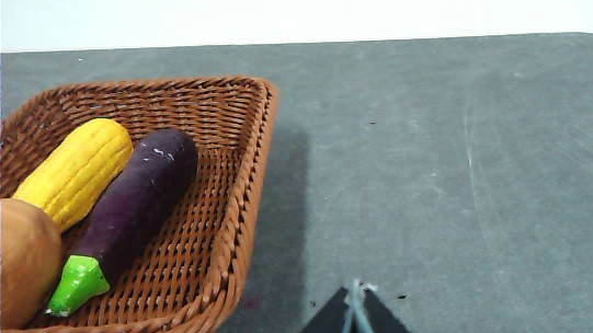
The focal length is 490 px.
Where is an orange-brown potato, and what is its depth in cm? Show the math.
Pixel: (21, 260)
Edge pixels: (31, 205), (31, 319)
Size in pixels = 319 - 205 = 114 px
Physical size ≈ 5.9 cm
Distance from the camera = focal length · physical size / size in pixels = 490 · 5.9 / 114 = 25.4 cm
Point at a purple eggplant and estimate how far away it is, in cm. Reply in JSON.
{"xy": [138, 209], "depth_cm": 29.9}
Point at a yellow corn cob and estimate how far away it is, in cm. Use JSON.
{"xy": [76, 168], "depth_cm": 32.4}
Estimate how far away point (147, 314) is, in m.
0.27
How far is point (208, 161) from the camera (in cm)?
40.8
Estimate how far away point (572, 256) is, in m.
0.32
